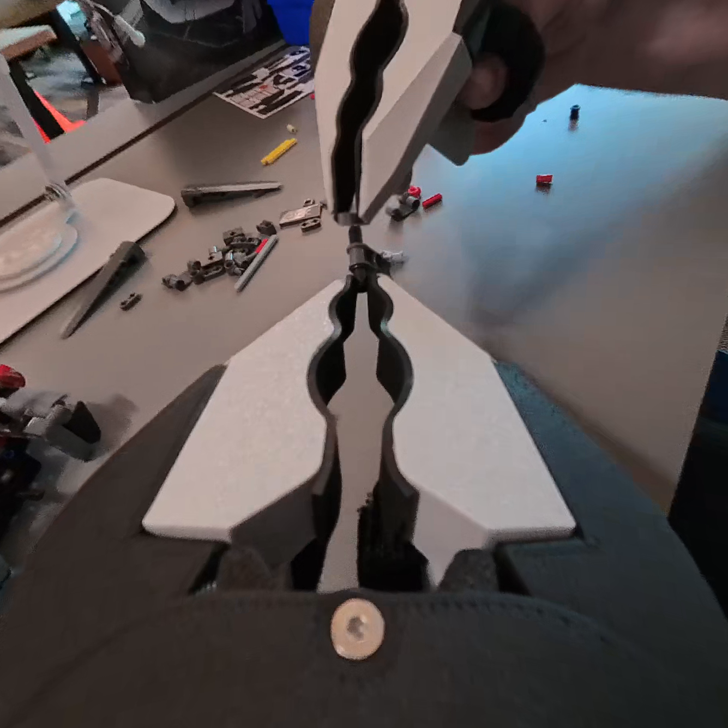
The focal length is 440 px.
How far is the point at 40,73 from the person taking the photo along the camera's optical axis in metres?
4.237

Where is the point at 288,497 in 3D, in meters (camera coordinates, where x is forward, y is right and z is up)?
(0.070, -0.012, -0.020)

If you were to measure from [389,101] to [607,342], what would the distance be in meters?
0.148

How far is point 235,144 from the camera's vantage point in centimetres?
43.3

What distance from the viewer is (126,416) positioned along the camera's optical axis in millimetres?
244

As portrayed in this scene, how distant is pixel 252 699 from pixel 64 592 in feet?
0.098

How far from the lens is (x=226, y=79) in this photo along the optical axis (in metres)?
0.571

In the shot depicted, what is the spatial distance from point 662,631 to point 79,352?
1.057 feet

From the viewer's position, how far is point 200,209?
1.202 feet

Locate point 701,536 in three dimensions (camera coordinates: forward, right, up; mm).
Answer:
(189, 139, -69)

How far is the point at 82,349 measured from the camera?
0.944ft

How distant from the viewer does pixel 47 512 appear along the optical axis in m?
0.218

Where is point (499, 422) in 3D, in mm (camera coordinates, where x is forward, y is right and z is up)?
(82, 25, -10)

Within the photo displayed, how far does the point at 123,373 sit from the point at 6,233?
0.929 ft

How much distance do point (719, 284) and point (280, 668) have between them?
254mm

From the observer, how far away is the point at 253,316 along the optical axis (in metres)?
0.271

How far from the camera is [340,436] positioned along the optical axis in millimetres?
209
